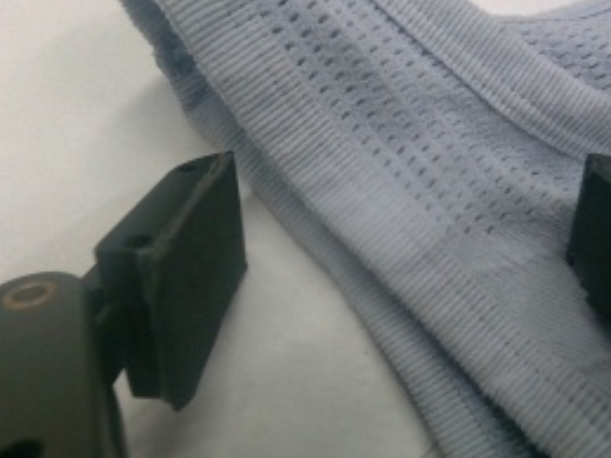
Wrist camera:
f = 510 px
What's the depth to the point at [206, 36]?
Roughly 9.4 cm

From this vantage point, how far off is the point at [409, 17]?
Roughly 10.6 cm

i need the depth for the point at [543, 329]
Roughly 8.8 cm

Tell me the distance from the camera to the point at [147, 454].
Roughly 9.2 cm

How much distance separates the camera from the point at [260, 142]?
Roughly 9.4 cm

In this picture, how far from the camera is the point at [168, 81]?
Roughly 11.9 cm

